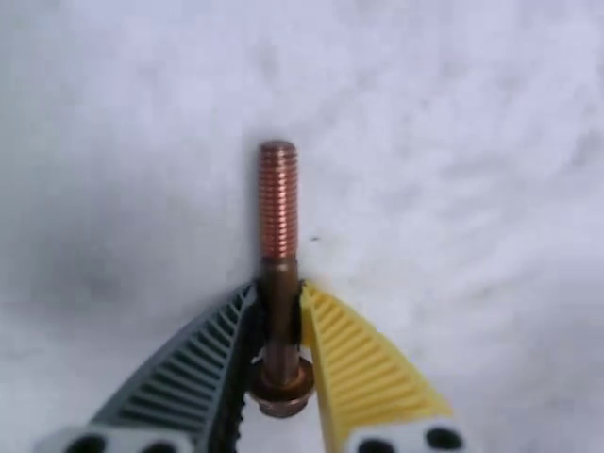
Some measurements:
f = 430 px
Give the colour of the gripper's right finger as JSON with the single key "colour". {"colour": "yellow"}
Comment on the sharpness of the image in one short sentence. The image is somewhat soft and blurry, especially in the background.
Give me the range from the camera to the spot at (405, 27). A rough figure will do. Tell me briefly. 9 centimetres or so.
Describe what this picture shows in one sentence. A gripper with one dark ribbed finger and one yellow ribbed finger holds a copper-coloured, partly threaded bolt over a pale, mottled surface.
How far does the camera sit from the spot at (469, 328)? A rough figure will do. Tell me briefly. About 13 centimetres from the camera.
I need to know which of the spot at (236, 127) and the spot at (144, 296) is farther from the camera. Answer in a sentence. The spot at (144, 296) lies farther out.
Distance from camera to the copper bolt near (278, 216): does it exceed 30 centimetres? Write 1 for yes and 0 for no. 0
